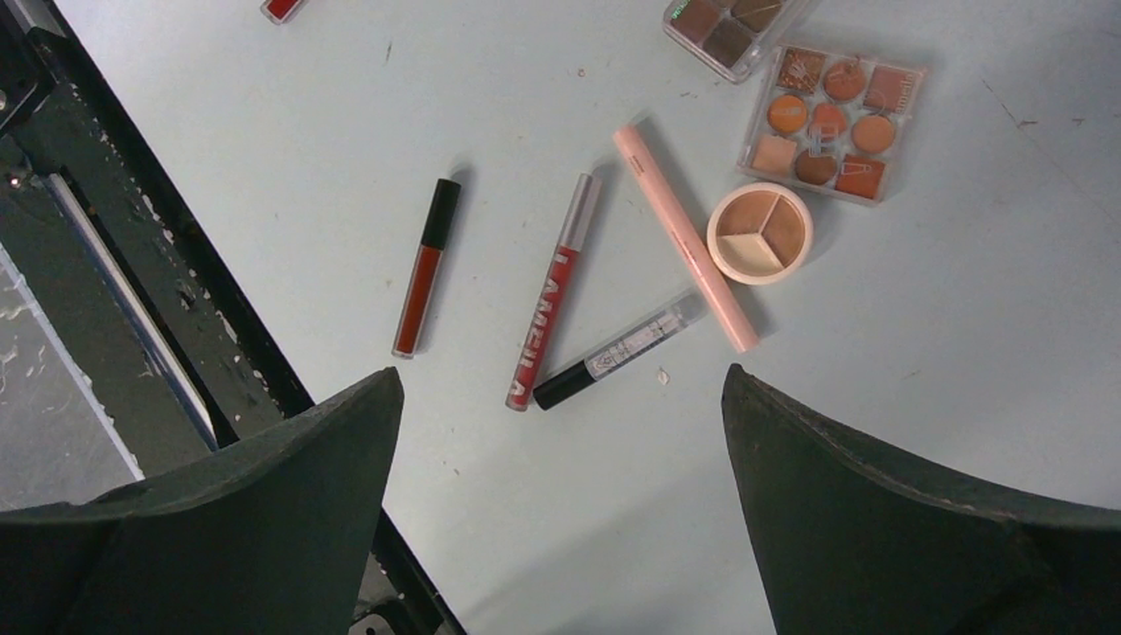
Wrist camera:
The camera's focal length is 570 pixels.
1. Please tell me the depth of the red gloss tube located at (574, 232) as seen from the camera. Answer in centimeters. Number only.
30.1
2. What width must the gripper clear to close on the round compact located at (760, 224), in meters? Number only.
0.048
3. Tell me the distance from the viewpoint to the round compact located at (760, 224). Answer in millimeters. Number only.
276
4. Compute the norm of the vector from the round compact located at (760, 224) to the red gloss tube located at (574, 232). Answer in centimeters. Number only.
9.3
